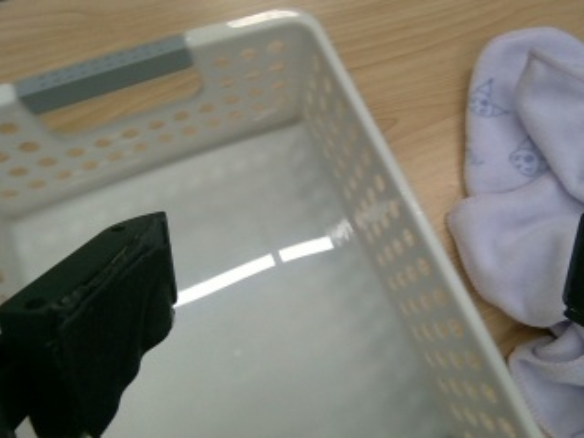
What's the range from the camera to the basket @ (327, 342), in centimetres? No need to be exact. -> about 23 centimetres
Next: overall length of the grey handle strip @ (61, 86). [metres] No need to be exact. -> about 0.08 metres
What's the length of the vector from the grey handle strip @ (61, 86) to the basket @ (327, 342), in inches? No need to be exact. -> about 7 inches
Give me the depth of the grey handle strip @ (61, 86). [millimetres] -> about 177 millimetres
